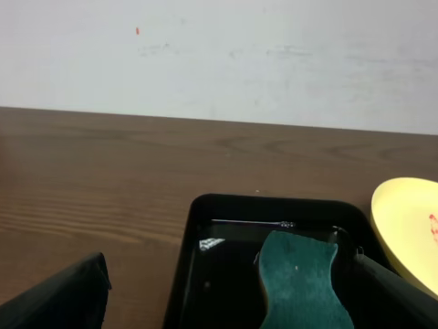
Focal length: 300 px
* **depth of point (120,140):** 21 inches.
* **direct distance point (196,154)–point (298,273):** 11 inches.
* **distance camera to point (36,116):** 24 inches.
* **camera depth of point (211,27):** 20 inches.
